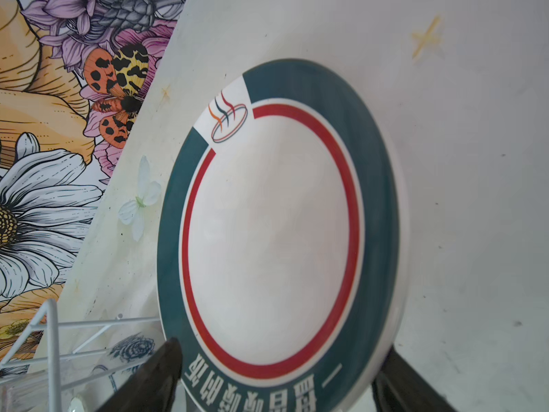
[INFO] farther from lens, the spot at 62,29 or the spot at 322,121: spot at 62,29
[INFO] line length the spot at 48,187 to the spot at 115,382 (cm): 34.7
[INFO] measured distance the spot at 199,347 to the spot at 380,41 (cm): 23.8
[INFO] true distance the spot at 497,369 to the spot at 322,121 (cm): 14.5
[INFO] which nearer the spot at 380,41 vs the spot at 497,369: spot at 497,369
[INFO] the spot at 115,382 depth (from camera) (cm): 17.6
